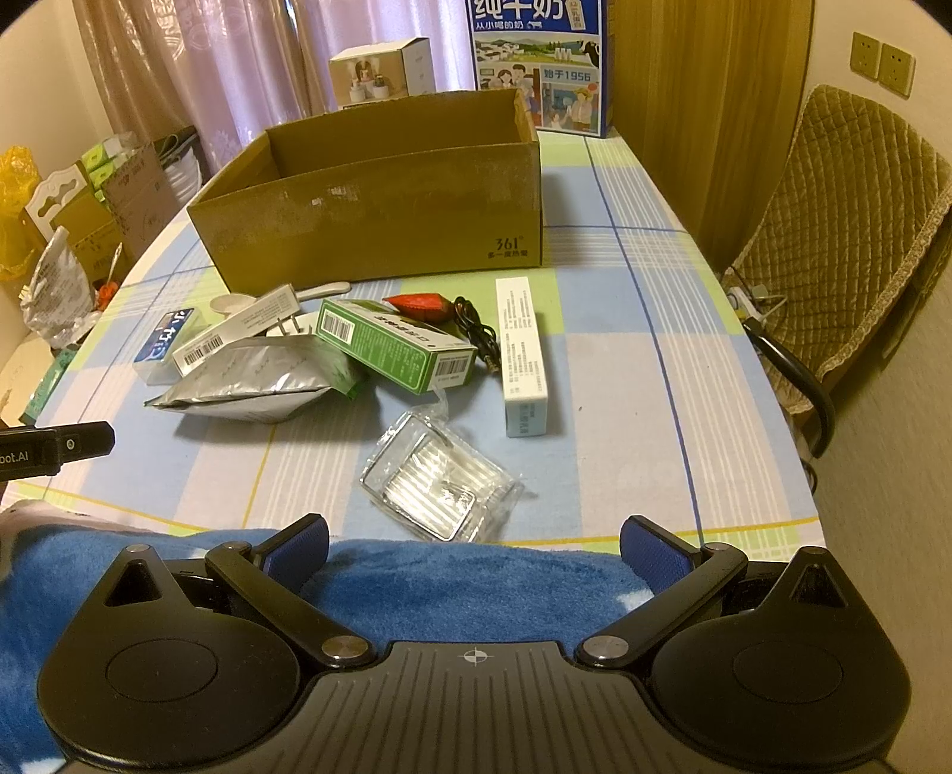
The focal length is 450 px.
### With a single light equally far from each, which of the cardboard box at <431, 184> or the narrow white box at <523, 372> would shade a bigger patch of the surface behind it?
the cardboard box

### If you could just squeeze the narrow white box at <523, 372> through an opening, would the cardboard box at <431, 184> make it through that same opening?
no

